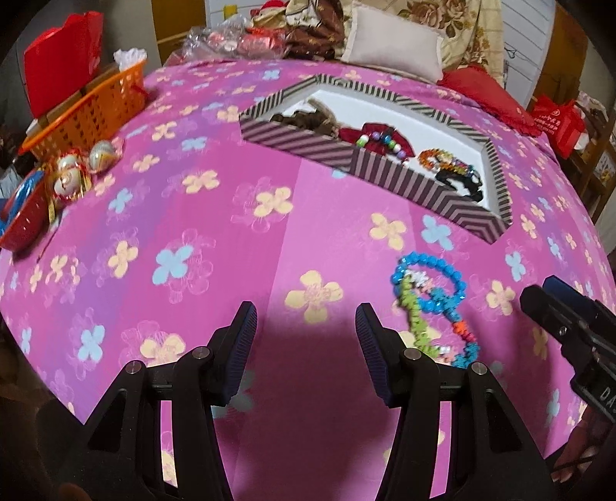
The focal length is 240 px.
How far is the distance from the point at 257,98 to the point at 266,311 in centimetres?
37.6

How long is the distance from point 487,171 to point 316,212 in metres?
0.28

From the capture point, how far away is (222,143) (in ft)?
0.89

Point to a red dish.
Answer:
(23,224)

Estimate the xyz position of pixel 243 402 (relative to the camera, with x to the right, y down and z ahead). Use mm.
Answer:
(-39, 95, 126)

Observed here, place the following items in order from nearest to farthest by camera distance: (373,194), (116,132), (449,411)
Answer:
(449,411) < (373,194) < (116,132)

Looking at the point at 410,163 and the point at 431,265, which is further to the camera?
the point at 410,163

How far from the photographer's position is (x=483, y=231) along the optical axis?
0.20 meters

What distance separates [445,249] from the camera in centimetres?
19.4

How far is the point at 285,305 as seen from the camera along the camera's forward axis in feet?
0.54

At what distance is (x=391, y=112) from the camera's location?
0.34 meters

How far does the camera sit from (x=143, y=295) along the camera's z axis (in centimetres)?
16.0

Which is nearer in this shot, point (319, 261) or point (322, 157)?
point (319, 261)

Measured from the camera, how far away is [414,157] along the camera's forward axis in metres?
0.27

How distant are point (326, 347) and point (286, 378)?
33mm

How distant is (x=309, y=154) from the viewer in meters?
0.24

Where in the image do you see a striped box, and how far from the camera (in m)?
(297, 137), 0.231 m

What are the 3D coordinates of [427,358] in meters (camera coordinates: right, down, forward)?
(0.045, 0.039, 0.072)

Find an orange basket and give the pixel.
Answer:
(92, 112)

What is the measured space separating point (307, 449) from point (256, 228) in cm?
17.3
